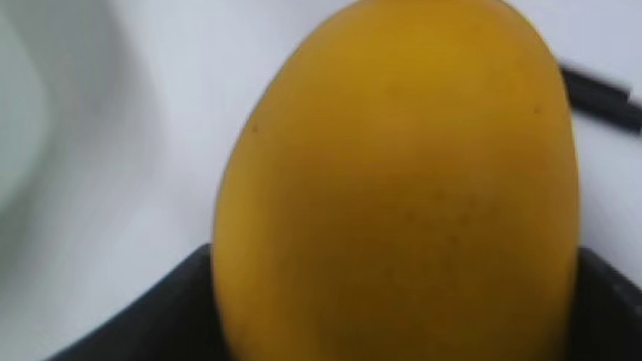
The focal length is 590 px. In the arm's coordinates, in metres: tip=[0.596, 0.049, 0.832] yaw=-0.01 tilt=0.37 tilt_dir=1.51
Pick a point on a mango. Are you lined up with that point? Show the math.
Mango: pixel (397, 218)
Where the gripper would land: (390, 286)
Error right in the picture ≈ -0.001 m
Error up in the picture ≈ 0.020 m
Picture right, in the arm's axes = (cos(yaw), sin(yaw)) = (cos(-0.01), sin(-0.01)) = (1.000, -0.010)
Picture up, in the arm's axes = (-sin(yaw), cos(yaw)) = (0.010, 1.000)
Move = error right × picture right + error up × picture up = -0.001 × (1.000, -0.010) + 0.020 × (0.010, 1.000) = (-0.001, 0.020) m
Target = tip + move = (0.596, 0.049) + (-0.001, 0.020) = (0.595, 0.069) m
Distance to move = √((-0.001)² + 0.020²) = 0.02002 m
Lined up (within 0.02 m)? 0.02002 ≥ 0.02, so no
